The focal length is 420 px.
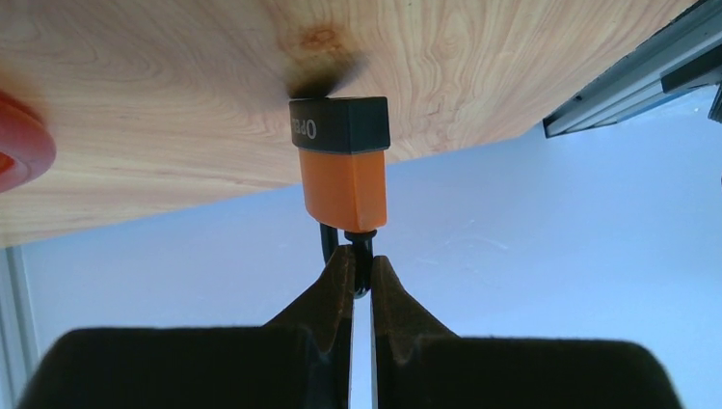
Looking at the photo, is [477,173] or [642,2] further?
[477,173]

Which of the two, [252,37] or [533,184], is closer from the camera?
[252,37]

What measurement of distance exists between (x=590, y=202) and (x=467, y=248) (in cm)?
14.3

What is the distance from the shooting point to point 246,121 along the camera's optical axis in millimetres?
174

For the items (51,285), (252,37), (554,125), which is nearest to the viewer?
(252,37)

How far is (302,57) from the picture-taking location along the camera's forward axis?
4.61 inches

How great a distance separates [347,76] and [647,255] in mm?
446

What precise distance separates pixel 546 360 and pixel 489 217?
45.5 centimetres

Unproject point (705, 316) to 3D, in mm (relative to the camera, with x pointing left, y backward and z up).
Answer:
(-367, -435, -120)

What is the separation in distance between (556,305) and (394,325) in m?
0.448

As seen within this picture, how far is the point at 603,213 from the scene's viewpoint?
0.450 meters

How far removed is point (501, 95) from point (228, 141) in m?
0.145

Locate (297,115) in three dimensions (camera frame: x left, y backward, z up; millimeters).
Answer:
(20, -134, 29)

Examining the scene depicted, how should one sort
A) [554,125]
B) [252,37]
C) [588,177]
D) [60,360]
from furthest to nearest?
[588,177] → [554,125] → [252,37] → [60,360]

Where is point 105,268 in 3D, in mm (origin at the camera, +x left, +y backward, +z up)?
(342, -557, -86)

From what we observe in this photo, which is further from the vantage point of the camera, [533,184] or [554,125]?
[533,184]

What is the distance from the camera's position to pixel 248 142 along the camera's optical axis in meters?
0.215

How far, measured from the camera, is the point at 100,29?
8.2 cm

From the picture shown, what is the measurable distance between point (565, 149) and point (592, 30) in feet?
1.124

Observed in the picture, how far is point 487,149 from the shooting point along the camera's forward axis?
46.5 centimetres

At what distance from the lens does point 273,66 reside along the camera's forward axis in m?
0.120

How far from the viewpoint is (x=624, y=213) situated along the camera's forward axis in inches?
17.58

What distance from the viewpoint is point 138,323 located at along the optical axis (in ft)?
1.817
